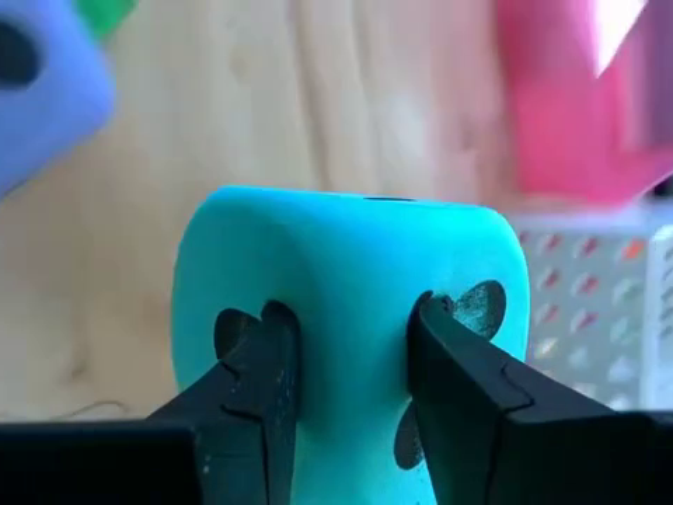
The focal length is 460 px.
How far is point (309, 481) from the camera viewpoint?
9.2cm

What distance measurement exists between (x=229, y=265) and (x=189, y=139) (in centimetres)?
11.2

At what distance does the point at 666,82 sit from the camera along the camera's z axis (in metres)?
0.406

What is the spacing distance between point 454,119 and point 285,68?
0.421ft

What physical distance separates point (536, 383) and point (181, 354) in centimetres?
10.3

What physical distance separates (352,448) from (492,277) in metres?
0.056

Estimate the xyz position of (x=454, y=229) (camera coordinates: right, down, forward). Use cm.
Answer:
(2.8, -0.5, 10.8)

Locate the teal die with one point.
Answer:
[347, 267]

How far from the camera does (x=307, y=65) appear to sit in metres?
0.237

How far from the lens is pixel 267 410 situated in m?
0.063

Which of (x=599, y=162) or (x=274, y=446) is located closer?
(x=274, y=446)

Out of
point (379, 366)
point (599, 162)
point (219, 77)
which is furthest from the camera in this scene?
point (599, 162)

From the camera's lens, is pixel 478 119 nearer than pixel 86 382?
No

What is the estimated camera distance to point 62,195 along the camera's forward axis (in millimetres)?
178

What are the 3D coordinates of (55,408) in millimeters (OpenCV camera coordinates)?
(-117, 65, 184)

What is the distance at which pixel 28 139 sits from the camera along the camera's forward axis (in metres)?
0.107

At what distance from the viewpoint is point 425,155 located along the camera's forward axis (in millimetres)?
293

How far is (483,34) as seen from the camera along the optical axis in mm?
313
